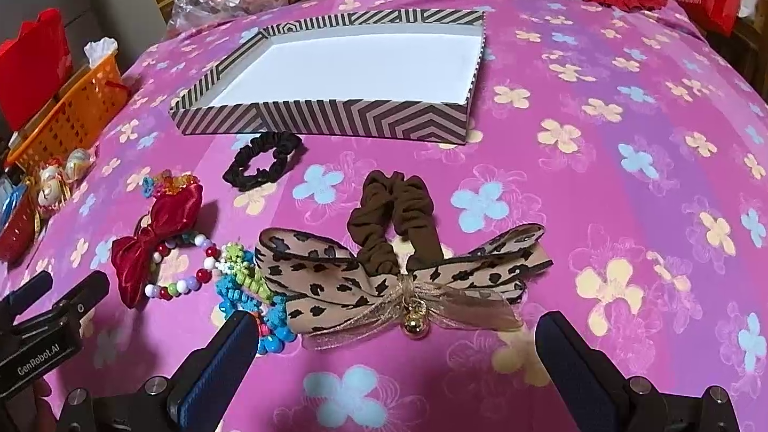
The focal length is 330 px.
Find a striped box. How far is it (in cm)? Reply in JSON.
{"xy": [435, 122], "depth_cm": 22.9}
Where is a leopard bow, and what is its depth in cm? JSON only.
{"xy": [337, 305], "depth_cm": 15.1}
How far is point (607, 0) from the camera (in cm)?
45.8
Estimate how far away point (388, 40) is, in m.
0.383
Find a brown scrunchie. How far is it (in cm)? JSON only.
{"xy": [387, 196], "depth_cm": 19.5}
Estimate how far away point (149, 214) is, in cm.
24.4
